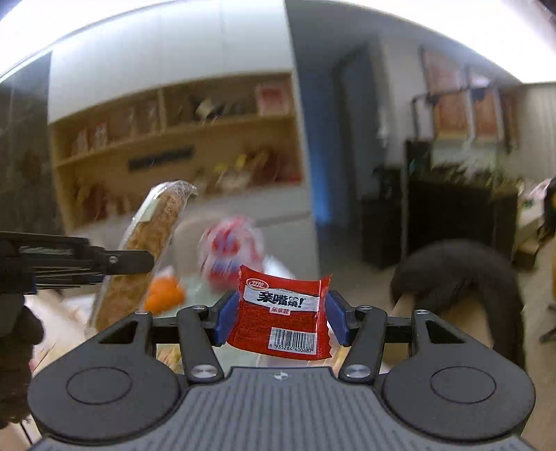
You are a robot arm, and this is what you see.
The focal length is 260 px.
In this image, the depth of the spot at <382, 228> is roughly 2.3m.
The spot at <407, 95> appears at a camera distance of 2.0m.
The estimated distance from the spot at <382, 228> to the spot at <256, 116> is 1.5m.
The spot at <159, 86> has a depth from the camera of 1.3m.
